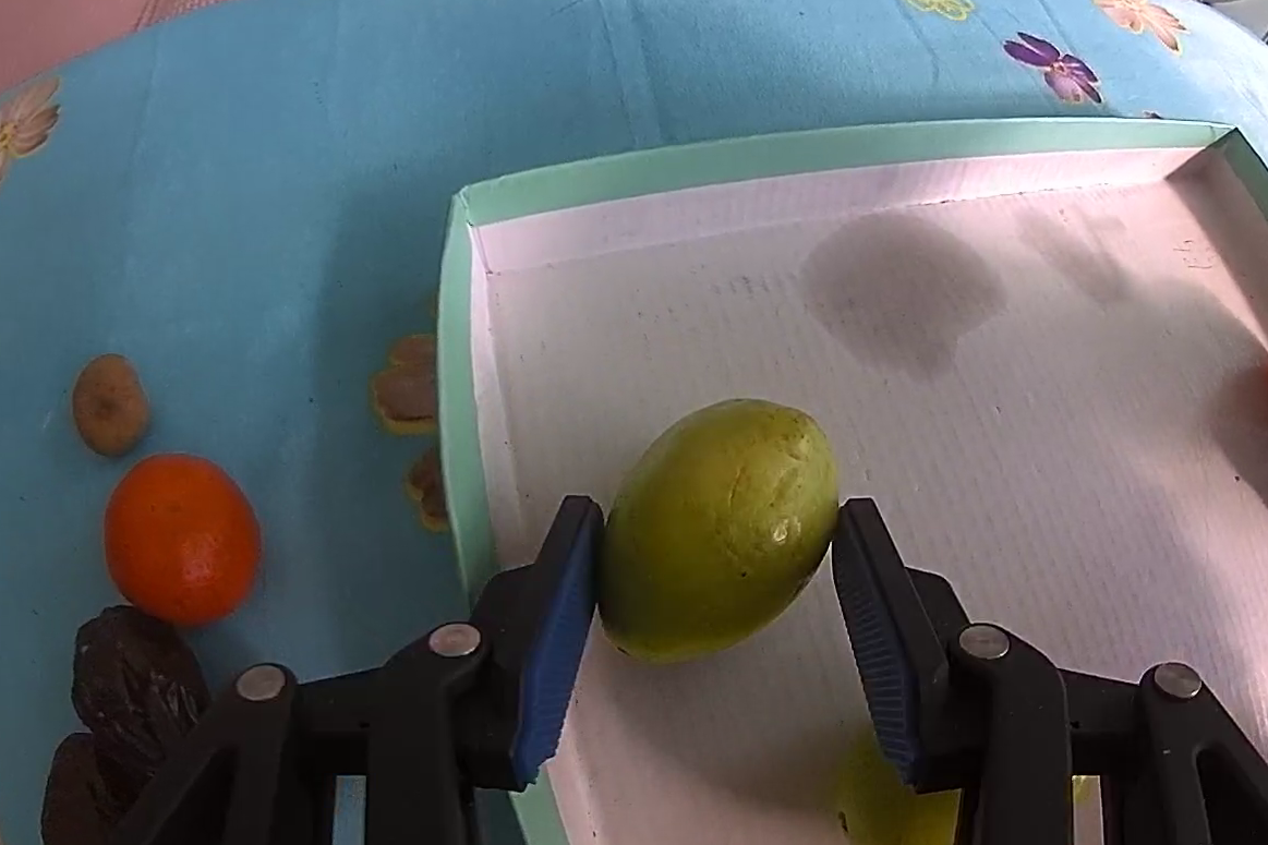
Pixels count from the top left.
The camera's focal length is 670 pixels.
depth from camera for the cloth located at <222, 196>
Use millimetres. Depth: 171 millimetres.
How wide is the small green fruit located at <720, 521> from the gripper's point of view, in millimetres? It measures about 36 millimetres.
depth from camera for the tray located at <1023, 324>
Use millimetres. Somewhere near 177 millimetres.
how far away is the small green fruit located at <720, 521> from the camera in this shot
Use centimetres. About 10.2 centimetres from the camera.
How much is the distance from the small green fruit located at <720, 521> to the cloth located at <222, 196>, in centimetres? approx 18.9 centimetres
